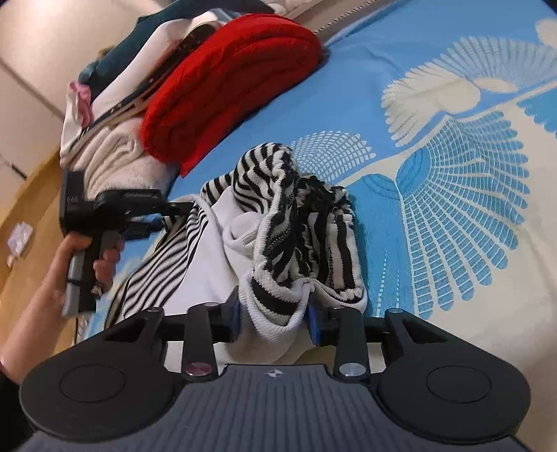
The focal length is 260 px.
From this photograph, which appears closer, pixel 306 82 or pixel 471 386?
pixel 471 386

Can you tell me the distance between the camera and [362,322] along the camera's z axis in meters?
0.08

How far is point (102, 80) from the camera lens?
2.415 feet

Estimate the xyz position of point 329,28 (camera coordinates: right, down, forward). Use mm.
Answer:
(198, -773, 745)

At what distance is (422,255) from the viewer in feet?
0.56

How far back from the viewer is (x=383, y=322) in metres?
0.09

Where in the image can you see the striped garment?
[279, 223]

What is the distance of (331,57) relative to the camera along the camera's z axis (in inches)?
21.50

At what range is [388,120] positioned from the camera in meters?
0.27

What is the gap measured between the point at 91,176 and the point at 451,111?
117.9 centimetres

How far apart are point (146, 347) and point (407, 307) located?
158 mm

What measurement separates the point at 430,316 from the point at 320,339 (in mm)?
103

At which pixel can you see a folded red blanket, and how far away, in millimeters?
[223, 87], 603 millimeters

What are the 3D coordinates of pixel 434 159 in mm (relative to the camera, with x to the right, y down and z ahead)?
(145, -68, 201)

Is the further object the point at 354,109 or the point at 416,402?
the point at 354,109

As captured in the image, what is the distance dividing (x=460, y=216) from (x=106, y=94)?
109.2 centimetres

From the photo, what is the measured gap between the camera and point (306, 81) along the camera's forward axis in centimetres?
55.6

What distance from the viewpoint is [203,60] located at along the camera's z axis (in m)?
0.54
